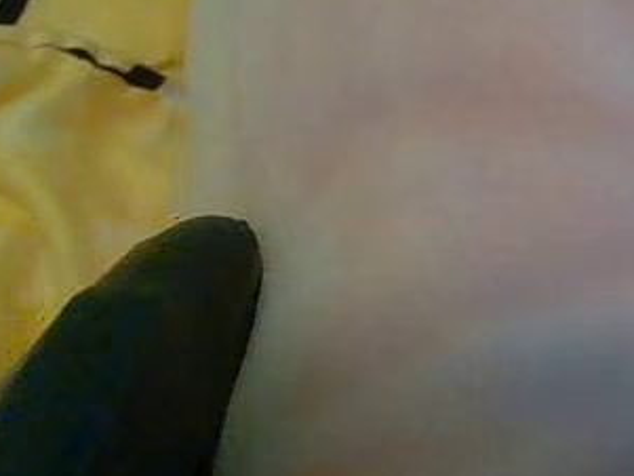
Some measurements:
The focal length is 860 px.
Query: Say the depth of the surface at (308, 186).
a) 3.8 in
b) 1.8 in
c) 8.0 in
d) 17.1 in
Result: a
Query: Depth of the surface at (493, 266) from the viewer?
a) 3.1 in
b) 7.5 in
c) 11.7 in
d) 4.8 in
Result: a
Query: camera to the surface at (268, 283) distance pls
a) 3.7 in
b) 5.7 in
Result: a
Query: If I'm looking through this camera, how far away is the surface at (163, 258)?
a) 3.4 in
b) 1.7 in
Result: a
Query: What's the spatial distance between the surface at (502, 249) and the surface at (308, 186)?
a) 1.7 in
b) 1.0 in
c) 4.8 in
d) 2.8 in
Result: b
